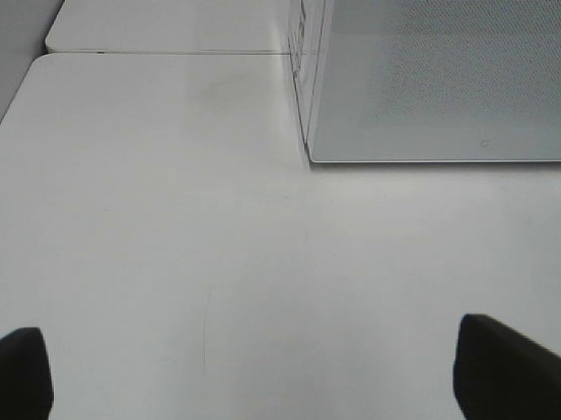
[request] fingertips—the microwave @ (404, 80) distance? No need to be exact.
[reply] 40 centimeters
